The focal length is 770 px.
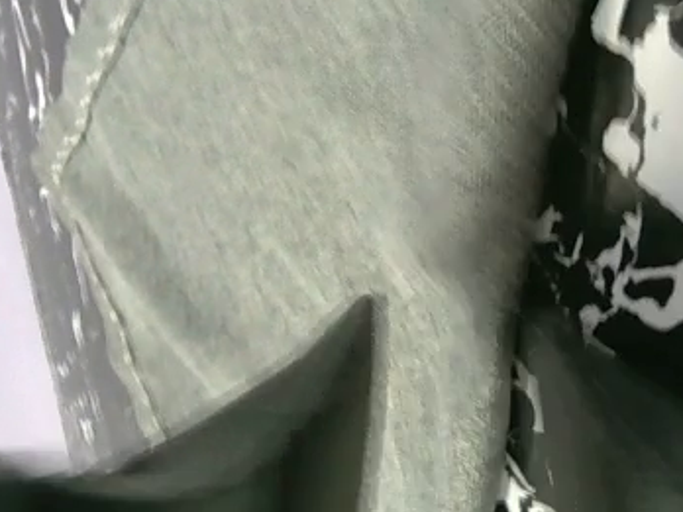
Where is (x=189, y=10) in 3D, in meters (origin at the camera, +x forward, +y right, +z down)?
(0.234, -0.045, -0.073)

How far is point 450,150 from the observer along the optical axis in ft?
0.492

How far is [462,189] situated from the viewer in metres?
0.149

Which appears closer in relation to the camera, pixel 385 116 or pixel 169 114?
pixel 385 116

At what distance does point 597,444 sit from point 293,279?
0.152 metres

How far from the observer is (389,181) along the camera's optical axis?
0.170 meters

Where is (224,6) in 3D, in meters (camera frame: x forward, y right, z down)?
(0.215, -0.032, -0.069)

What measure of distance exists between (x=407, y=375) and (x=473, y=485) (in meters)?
0.029

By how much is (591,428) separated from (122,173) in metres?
0.278

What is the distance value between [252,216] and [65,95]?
0.551ft

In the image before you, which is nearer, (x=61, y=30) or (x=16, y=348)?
(x=61, y=30)

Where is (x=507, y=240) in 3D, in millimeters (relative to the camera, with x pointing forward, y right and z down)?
(143, 32, -3)

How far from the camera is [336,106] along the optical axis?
0.593 feet

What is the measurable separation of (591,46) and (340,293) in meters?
0.102

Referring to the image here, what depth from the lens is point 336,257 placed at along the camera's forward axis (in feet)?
0.658

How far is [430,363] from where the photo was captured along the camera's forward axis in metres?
0.174

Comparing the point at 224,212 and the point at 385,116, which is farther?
the point at 224,212

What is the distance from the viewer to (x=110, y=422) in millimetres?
498

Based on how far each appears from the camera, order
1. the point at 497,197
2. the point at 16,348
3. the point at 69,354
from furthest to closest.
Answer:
the point at 16,348
the point at 69,354
the point at 497,197

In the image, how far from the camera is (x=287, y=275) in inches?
8.97

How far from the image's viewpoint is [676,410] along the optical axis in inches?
3.44

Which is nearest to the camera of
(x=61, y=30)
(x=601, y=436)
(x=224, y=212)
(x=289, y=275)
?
(x=601, y=436)

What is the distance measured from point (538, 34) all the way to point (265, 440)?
80mm
